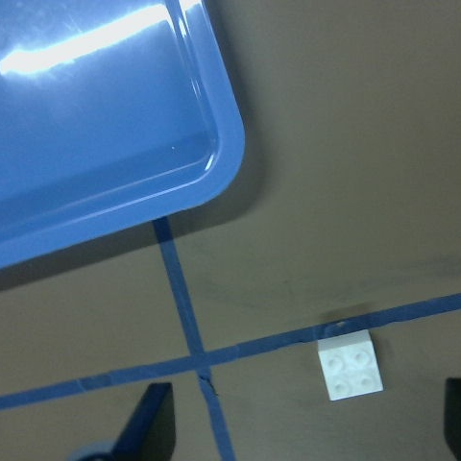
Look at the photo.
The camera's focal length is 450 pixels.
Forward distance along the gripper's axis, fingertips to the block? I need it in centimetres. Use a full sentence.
Counting only the direction the gripper points, the block is ahead of the jaw tips by 10.1 cm.
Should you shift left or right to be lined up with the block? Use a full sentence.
Relative to the end effector, the block falls on the right.
